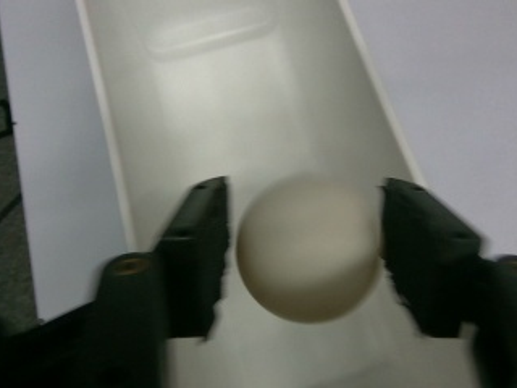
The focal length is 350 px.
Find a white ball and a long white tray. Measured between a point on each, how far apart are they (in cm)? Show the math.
White ball: at (309, 246), depth: about 8.9 cm
Long white tray: at (197, 105), depth: about 21.7 cm
Gap across the image: about 8.8 cm
Depth gap = 21.7 - 8.9 = 12.8 cm
Total distance = sqrt(gap across the image^2 + depth gap^2) = sqrt(8.8^2 + 12.8^2) = 15.5 cm
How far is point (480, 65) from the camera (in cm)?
22.4
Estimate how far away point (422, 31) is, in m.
0.230
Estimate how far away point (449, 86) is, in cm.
22.0
